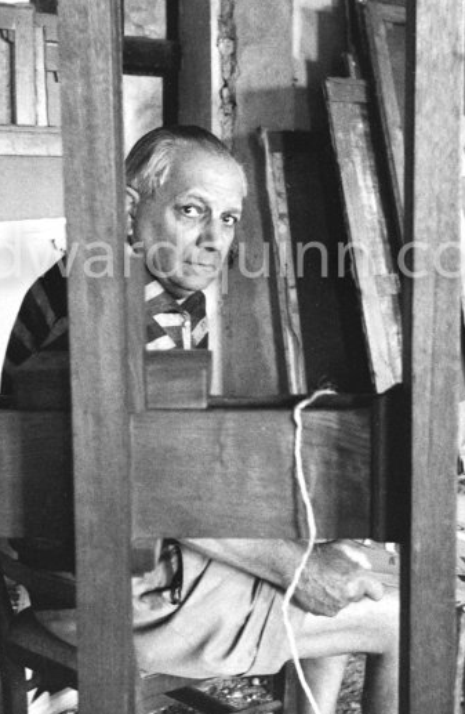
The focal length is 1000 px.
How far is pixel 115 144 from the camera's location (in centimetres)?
95

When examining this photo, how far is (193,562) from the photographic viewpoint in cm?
170

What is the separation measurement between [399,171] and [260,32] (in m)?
0.82

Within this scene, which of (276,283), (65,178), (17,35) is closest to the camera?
(65,178)

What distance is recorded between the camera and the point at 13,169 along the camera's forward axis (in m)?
3.41

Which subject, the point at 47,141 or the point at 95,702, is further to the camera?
the point at 47,141

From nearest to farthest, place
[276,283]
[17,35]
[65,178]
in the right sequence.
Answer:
[65,178], [17,35], [276,283]

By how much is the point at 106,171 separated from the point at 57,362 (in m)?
0.22

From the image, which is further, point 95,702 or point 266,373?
point 266,373

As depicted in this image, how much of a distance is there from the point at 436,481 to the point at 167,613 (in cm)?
83

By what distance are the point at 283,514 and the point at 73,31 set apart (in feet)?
1.76

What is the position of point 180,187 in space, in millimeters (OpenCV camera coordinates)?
(-108, -349, 2040)

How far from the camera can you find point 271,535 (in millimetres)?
1084

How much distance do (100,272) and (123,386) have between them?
117 millimetres

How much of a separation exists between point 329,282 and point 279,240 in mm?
272

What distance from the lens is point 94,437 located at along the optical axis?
39.8 inches

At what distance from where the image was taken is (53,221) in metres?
3.52

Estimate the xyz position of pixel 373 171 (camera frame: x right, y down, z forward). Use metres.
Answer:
(0.55, -0.72, 3.91)

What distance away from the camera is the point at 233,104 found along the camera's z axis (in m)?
4.09

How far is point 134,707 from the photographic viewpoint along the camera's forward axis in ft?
3.53

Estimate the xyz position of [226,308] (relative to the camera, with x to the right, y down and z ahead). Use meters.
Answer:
(-0.02, -0.20, 4.14)

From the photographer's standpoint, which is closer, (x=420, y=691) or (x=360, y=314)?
(x=420, y=691)

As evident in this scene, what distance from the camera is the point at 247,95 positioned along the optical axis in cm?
406
